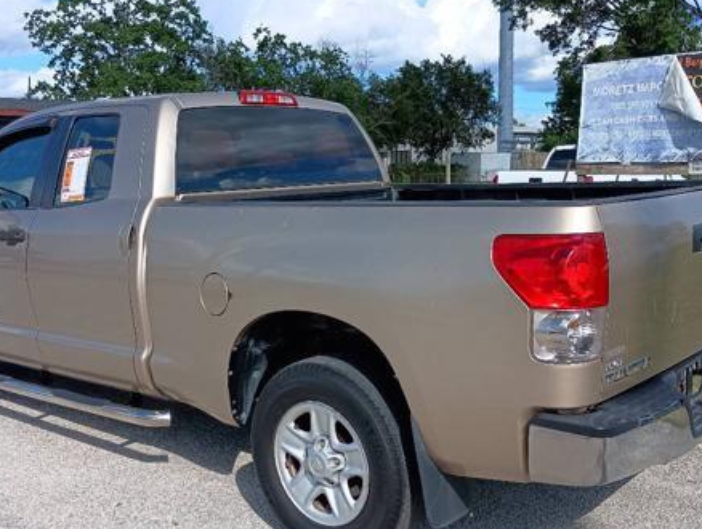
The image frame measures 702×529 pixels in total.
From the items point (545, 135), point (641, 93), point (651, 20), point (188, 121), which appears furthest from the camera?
point (545, 135)

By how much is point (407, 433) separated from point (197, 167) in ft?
6.34

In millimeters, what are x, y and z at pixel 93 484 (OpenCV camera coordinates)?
(-1388, 1189, 4813)

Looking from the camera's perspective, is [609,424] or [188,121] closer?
[609,424]

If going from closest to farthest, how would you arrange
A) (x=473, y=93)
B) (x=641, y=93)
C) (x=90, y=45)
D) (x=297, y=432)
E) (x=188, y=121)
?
(x=297, y=432) < (x=188, y=121) < (x=641, y=93) < (x=90, y=45) < (x=473, y=93)

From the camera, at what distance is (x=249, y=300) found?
4002 mm

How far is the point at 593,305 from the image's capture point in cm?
317

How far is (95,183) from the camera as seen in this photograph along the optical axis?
16.1ft

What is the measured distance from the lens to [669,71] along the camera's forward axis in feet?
37.1

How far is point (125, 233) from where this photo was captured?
15.0ft

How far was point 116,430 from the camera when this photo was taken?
5710 mm

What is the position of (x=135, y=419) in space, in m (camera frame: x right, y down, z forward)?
(-1.09, 0.78, 4.54)

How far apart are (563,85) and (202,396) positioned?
24.6m

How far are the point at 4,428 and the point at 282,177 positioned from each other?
2.52 meters

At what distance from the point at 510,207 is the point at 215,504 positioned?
2283 mm

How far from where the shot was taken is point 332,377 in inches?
148

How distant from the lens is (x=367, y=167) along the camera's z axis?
18.8 ft

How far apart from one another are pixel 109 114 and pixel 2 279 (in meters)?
1.28

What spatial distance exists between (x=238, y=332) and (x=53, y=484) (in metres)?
1.57

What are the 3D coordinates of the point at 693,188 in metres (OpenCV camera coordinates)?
(1.51, -0.33, 3.98)

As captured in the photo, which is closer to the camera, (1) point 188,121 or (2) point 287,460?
(2) point 287,460

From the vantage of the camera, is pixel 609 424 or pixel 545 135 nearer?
pixel 609 424

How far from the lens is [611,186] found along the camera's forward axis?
4.95 metres
